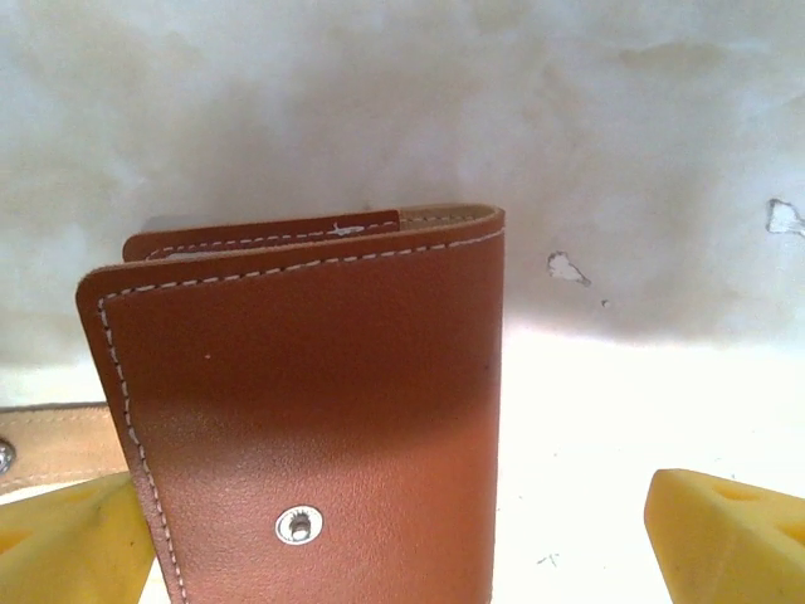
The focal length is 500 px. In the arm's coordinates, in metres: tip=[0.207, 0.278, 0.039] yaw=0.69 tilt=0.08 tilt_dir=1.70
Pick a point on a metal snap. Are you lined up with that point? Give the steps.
Metal snap: at (299, 522)
Going straight down, the gripper lands at: (406, 494)
Offset right in the picture ≈ -0.020 m
Offset up in the picture ≈ -0.003 m
Picture right, in the arm's axes = (cos(yaw), sin(yaw)) = (cos(0.69), sin(0.69)) = (0.771, 0.637)
Picture up, in the arm's axes = (-sin(yaw), cos(yaw)) = (-0.637, 0.771)
Move = offset right × picture right + offset up × picture up = -0.020 × (0.771, 0.637) + (-0.003) × (-0.637, 0.771) = (-0.014, -0.015) m
Target = tip + move = (0.207, 0.278) + (-0.014, -0.015) = (0.193, 0.263) m
Length of the move = √((-0.014)² + (-0.015)²) = 0.021 m
Lined up (within 0.02 m)? 0.021 ≥ 0.02, so no
